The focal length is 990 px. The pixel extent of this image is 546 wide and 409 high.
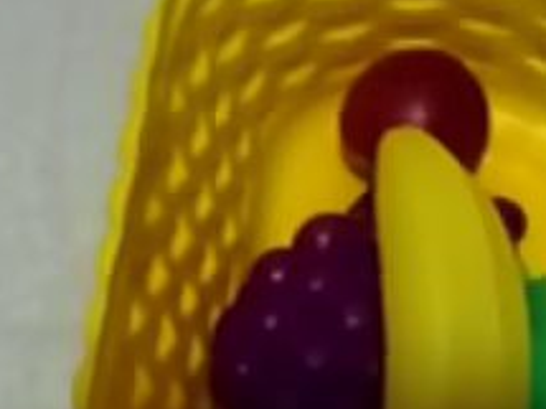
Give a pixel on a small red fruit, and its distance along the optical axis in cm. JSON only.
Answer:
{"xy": [417, 100], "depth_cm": 30.0}

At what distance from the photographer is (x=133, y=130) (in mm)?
223

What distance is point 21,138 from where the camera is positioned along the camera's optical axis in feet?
1.126

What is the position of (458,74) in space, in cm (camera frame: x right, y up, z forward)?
(5.7, 4.1, 30.3)

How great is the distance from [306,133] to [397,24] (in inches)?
1.95

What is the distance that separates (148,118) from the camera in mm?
237

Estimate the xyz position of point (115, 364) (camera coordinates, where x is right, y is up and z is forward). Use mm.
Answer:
(-37, -37, 226)

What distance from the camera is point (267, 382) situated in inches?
10.50

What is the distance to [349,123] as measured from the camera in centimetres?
31.2

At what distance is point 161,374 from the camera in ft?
0.842

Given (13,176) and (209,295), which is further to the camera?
(13,176)

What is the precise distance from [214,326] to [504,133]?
0.412 ft

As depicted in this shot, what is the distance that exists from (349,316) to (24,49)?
0.168 metres

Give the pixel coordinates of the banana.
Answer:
(450, 308)

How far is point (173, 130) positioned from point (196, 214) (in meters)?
0.032

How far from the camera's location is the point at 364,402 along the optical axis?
0.266 m

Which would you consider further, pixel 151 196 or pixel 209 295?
pixel 209 295

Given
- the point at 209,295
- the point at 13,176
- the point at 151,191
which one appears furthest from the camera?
the point at 13,176

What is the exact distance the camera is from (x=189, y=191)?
27.0 centimetres
